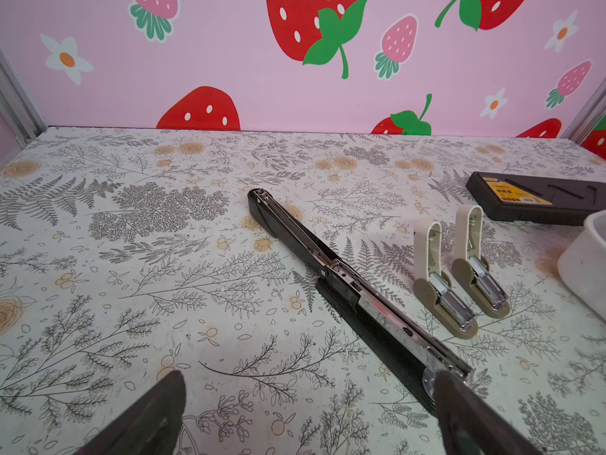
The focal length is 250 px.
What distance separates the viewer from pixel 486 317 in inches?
9.87

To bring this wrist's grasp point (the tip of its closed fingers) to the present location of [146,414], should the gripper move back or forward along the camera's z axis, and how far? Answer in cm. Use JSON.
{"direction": "back", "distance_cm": 2.1}

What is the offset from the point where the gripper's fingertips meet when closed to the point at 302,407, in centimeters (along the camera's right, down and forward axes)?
(-0.3, 7.2, 9.5)

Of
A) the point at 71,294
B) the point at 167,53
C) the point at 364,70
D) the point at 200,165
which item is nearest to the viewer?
the point at 71,294

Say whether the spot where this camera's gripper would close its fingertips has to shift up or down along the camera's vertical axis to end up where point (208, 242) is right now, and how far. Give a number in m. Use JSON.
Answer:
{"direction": "up", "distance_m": 0.038}

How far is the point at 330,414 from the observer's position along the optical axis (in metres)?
0.184

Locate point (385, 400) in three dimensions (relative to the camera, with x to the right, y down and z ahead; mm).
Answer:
(66, 128, 193)

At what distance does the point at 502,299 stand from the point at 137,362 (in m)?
0.339

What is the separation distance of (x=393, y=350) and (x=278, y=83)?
47.1 centimetres

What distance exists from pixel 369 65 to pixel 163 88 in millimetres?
384

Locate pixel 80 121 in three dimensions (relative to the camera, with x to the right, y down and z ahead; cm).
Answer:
(-40.4, -18.1, 48.7)

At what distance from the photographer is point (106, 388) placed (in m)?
0.188

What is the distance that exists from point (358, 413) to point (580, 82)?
0.845 metres

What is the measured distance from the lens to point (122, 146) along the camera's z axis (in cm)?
42.6

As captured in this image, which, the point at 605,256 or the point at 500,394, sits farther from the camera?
the point at 605,256

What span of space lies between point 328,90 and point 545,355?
50.0 centimetres

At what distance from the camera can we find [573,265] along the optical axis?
0.271m

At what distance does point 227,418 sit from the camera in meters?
0.179

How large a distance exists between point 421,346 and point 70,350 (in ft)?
0.914

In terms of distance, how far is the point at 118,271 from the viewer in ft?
0.852

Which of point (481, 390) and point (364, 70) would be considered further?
point (364, 70)

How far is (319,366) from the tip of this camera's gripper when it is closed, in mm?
129

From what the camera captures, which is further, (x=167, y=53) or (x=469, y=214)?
(x=167, y=53)

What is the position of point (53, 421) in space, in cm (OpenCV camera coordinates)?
(-16.9, 12.3, 17.3)

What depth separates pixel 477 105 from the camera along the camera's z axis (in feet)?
1.896

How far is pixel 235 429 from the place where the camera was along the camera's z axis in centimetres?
17.5

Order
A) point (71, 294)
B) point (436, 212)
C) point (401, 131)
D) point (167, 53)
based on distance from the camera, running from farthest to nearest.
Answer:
point (401, 131) → point (167, 53) → point (436, 212) → point (71, 294)
